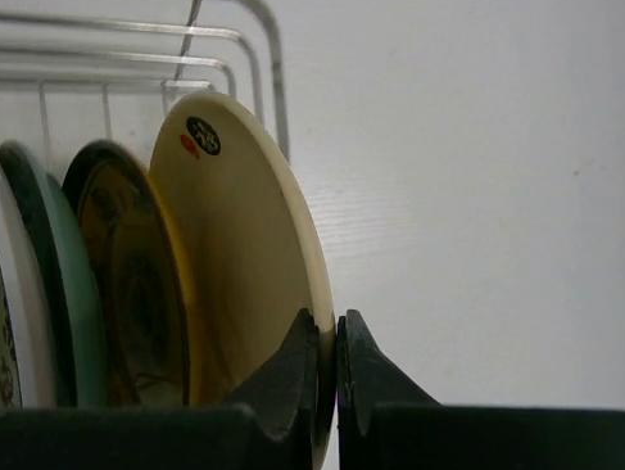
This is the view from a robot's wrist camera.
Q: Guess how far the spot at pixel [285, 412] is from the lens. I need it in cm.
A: Looks like 7.6 centimeters.
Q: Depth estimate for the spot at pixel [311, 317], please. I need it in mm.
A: Around 134 millimeters.
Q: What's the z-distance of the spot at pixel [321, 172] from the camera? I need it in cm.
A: Estimated at 33.7 centimeters.
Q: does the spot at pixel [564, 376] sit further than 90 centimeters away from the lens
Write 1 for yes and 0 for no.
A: 0
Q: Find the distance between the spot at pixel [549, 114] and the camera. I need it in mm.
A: About 410 millimeters.
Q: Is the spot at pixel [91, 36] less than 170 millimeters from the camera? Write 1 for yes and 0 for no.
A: 0
